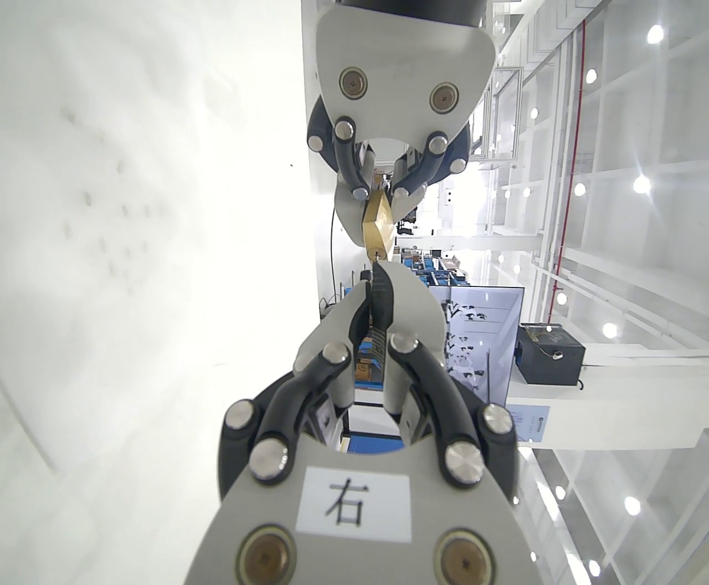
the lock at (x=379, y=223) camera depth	0.141 m
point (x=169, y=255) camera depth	0.216 m
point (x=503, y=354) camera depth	2.054 m
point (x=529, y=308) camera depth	5.997 m
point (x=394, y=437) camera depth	3.231 m
